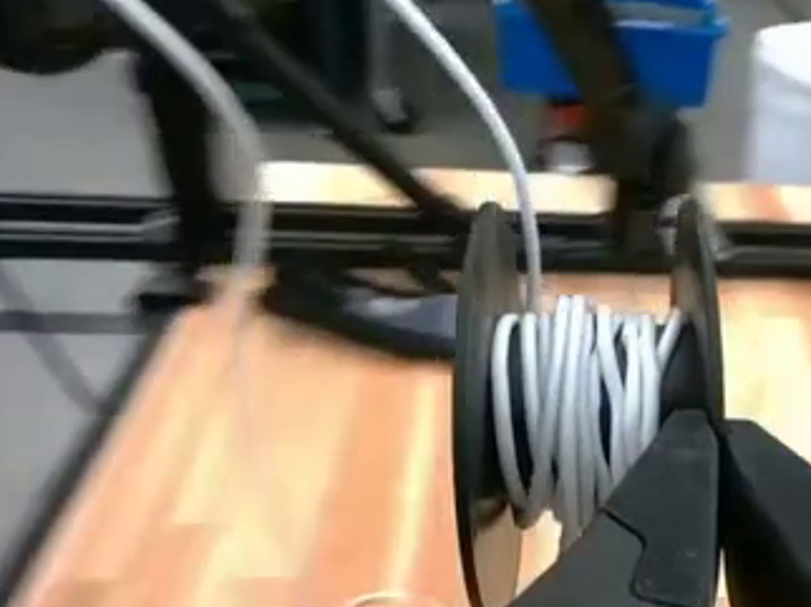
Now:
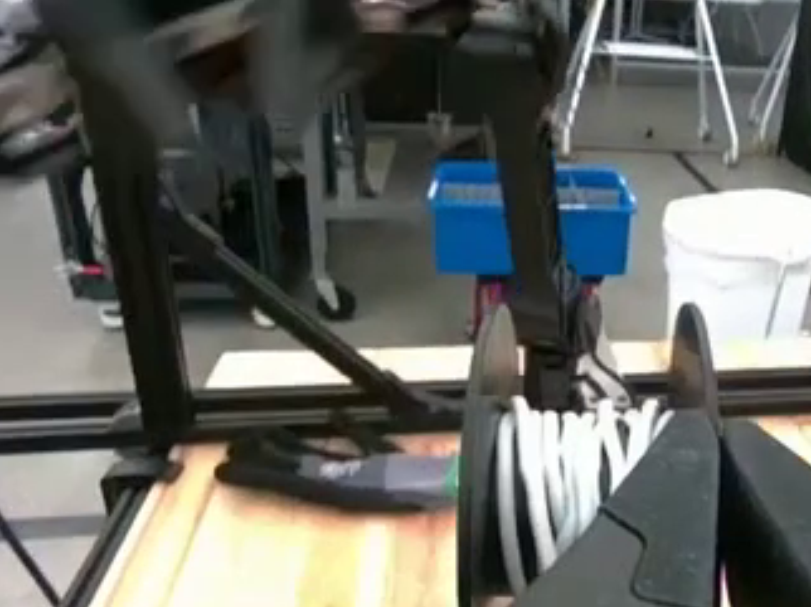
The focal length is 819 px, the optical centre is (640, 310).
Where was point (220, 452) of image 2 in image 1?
[261, 276]
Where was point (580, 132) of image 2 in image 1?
out of view
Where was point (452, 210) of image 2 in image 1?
[516, 25]
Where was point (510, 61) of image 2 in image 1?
moved
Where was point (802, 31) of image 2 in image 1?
out of view
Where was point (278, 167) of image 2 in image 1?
out of view
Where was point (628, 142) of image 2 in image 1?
out of view
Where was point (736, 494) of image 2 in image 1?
on the gripper
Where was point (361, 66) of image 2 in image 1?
moved
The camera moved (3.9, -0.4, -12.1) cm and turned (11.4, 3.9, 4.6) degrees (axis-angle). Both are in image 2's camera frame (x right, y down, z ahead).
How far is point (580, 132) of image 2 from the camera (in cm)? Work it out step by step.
Match in image 1: out of view, so can't triangulate
Depth by eye ≈ 526.9 cm
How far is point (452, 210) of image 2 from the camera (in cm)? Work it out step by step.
Match in image 1: (516, 25)
Lens distortion: small
Without the rotation = (516, 25) rotated by (-11.4, -3.9, -4.6) degrees = (450, 208)
Shift in x = 450 − 452 = -2 px, too small to triangulate
Depth by eye ≈ 218.0 cm
